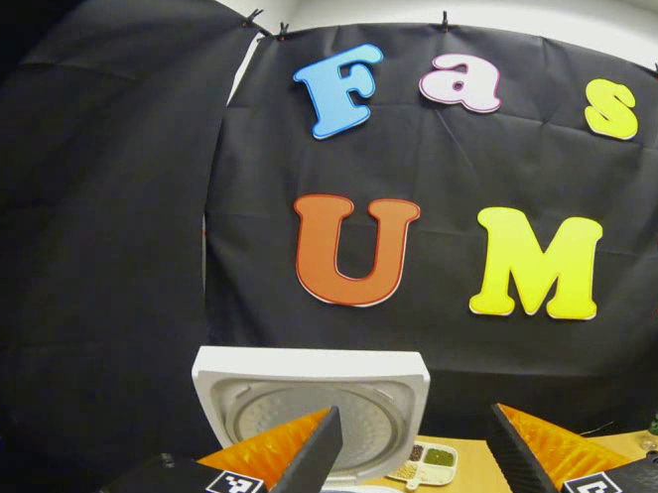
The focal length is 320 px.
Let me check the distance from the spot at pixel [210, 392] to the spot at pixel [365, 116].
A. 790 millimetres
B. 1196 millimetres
A
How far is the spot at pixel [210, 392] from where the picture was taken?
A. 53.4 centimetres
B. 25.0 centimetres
B
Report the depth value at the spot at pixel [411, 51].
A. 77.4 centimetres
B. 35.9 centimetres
A
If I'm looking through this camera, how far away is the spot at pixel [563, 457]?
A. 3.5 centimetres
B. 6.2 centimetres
B
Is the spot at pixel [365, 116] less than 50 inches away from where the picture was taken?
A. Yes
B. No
A
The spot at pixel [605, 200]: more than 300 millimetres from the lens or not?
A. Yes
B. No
A
